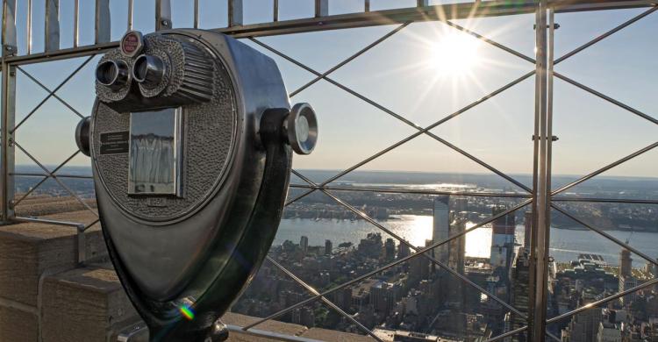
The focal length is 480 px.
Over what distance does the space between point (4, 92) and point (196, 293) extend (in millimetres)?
1945

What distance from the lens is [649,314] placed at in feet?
4.30

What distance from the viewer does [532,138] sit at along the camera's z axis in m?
1.32

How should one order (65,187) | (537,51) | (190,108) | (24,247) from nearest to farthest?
(190,108)
(537,51)
(24,247)
(65,187)

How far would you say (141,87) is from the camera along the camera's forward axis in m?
0.84

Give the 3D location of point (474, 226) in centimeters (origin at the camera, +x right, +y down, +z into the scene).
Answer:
(43, 16, 141)

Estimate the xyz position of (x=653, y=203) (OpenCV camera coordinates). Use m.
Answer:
(0.84, 0.09, 1.25)

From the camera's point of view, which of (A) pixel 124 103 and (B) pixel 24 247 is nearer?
(A) pixel 124 103

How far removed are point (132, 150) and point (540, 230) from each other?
3.45 ft

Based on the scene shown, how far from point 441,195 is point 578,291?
47 centimetres

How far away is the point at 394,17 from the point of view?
1454 mm

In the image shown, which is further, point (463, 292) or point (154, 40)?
point (463, 292)

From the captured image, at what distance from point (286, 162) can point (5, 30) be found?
6.63 feet

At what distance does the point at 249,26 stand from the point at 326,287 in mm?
917

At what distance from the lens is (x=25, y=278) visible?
1.80 metres

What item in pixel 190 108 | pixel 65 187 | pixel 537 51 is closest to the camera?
pixel 190 108

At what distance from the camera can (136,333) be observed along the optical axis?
3.43ft

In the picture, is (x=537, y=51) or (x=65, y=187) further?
(x=65, y=187)

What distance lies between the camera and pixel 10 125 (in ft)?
7.42

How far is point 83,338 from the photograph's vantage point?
1643 millimetres

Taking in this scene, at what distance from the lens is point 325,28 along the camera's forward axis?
60.6 inches

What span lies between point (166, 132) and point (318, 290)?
0.90 metres

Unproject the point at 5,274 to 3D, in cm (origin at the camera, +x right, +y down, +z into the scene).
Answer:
(-125, 40, 187)
